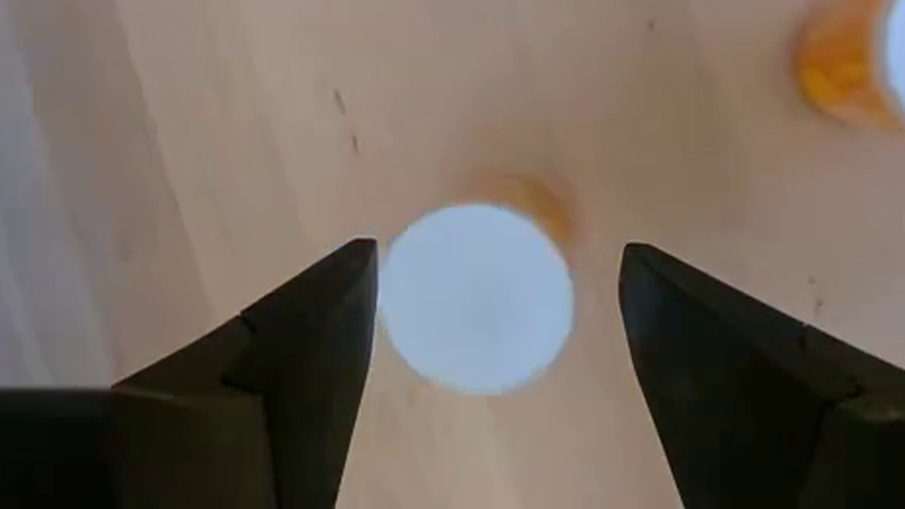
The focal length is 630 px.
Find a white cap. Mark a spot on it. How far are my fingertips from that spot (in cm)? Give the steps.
Where the fingertips would meet: at (502, 274), depth ≈ 11.0 cm
White cap: at (474, 287), depth ≈ 14.1 cm
Forward = object depth - fingertip depth = 14.1 - 11.0 = 3.1 cm
Right of the fingertips ≈ -0.3 cm
Down from the fingertips ≈ 0.8 cm
Straight-line distance = √(forward² + right² + down²) = √(3.1² + (-0.3)² + 0.8²) = 3.2 cm
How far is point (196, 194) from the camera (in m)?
0.231
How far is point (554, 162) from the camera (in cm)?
20.1
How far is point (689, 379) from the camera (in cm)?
8.2
